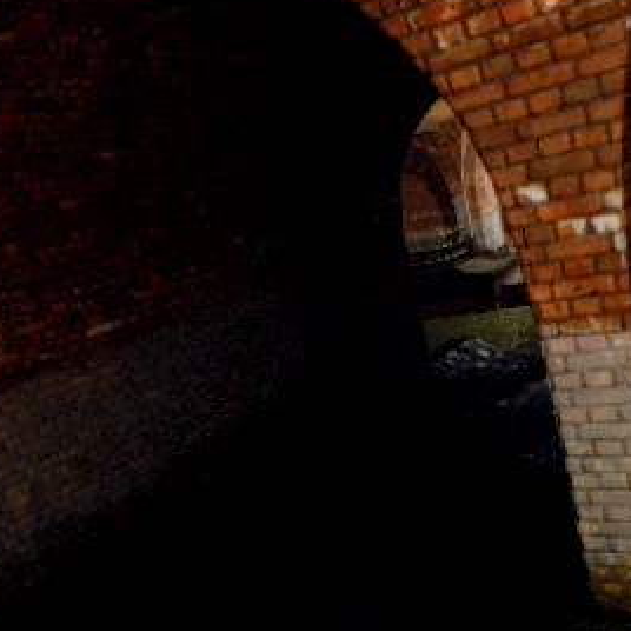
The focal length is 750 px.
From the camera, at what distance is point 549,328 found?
11.8ft

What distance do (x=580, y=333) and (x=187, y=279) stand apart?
5229mm

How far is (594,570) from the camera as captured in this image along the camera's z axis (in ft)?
12.4

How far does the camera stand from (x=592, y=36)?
3.01 meters

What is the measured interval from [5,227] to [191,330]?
2.15m

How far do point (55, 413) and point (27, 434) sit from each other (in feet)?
1.02

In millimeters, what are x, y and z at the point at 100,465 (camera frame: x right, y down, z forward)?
(-1898, 1395, 6991)

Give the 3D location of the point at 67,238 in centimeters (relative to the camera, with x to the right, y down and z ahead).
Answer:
(-206, -59, 692)

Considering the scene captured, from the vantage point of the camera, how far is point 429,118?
22.0 meters

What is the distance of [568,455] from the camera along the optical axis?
3.70m

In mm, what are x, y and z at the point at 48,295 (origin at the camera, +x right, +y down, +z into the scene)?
(-2193, -106, 6793)

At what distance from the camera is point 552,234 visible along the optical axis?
3.45 meters

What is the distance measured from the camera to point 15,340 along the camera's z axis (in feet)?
21.4

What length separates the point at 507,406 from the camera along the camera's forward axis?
1005 centimetres

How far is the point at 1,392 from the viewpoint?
6388 millimetres
